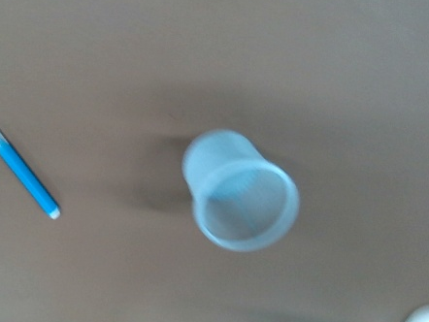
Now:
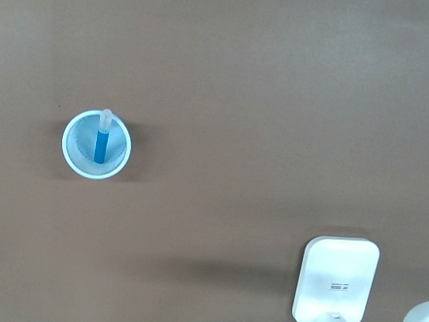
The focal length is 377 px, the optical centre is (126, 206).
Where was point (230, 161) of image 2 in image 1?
[368, 216]
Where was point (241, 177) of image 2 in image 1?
[373, 236]
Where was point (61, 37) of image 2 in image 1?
[202, 17]
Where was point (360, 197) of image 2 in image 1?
out of view
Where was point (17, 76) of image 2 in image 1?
[121, 65]
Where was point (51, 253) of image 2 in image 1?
[116, 290]
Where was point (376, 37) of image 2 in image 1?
out of view
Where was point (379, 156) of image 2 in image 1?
out of view
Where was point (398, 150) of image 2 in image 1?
out of view
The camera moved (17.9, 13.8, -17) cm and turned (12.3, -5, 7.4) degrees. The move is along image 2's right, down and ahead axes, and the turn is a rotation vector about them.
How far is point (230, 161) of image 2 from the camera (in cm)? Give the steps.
In image 1: (368, 216)
Lens distortion: small
With the camera's turn undone = (368, 216) rotated by (-12.3, 5, -7.4) degrees = (428, 265)
Disparity in x = 428 - 230 = 198 px
Pixels from centre = 428 - 126 = 302 px
Depth = (focal length * move right - pixels from centre * move ahead) / disparity = (377 * 17.9 - 302 * (-17)) / 198 = (6748.3 - (-5134)) / 198 = 11882.3 / 198 = 60.0 cm
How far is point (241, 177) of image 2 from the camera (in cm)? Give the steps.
In image 1: (373, 236)
Lens distortion: small
With the camera's turn undone = (373, 236) rotated by (-12.3, 5, -7.4) degrees = (440, 286)
Disparity in x = 440 - 241 = 199 px
Pixels from centre = 440 - 126 = 314 px
Depth = (focal length * move right - pixels from centre * move ahead) / disparity = (377 * 17.9 - 314 * (-17)) / 199 = (6748.3 - (-5338)) / 199 = 12086.3 / 199 = 60.7 cm
